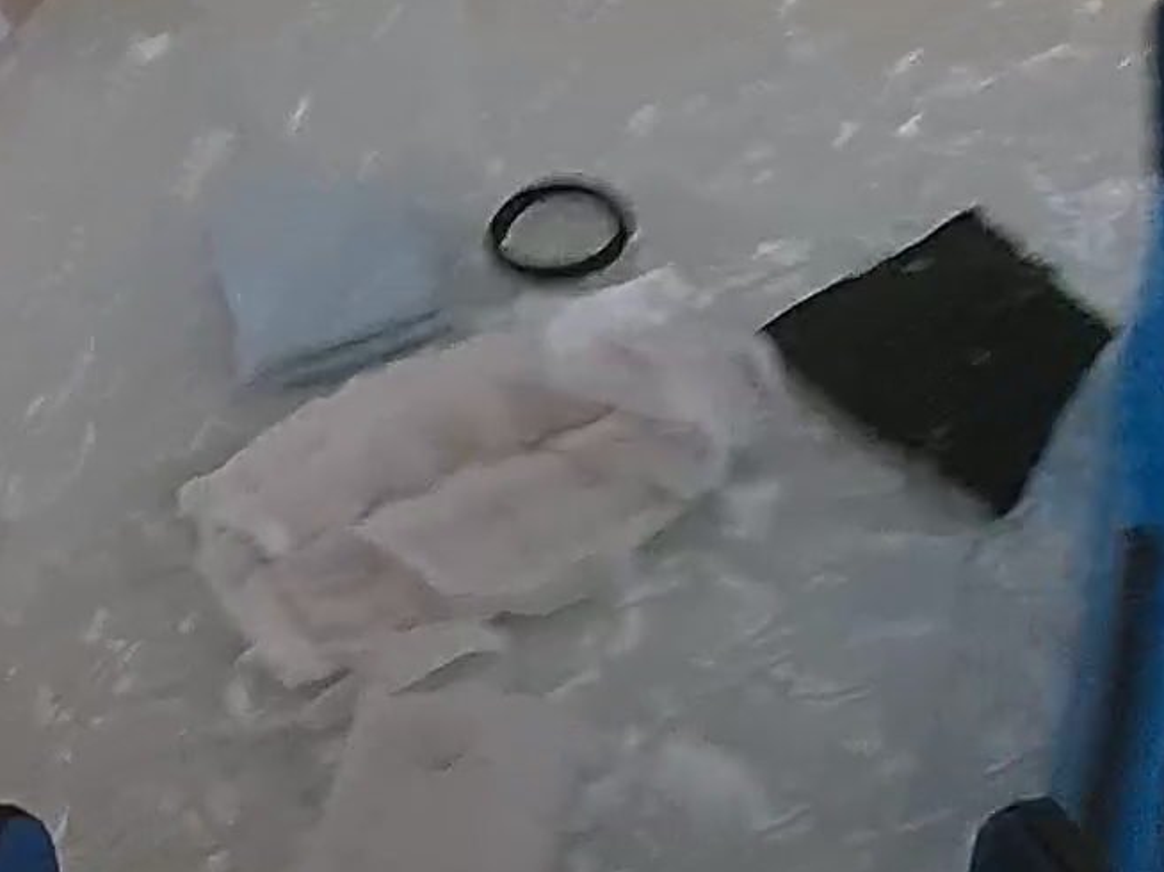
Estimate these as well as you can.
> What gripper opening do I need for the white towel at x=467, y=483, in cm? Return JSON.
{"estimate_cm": 8.1}
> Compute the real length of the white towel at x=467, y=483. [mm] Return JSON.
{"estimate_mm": 173}
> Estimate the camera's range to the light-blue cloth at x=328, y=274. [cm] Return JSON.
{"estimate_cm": 35.8}
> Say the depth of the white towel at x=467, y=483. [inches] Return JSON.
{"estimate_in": 11.5}
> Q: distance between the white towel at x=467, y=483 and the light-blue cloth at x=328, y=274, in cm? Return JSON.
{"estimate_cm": 11.0}
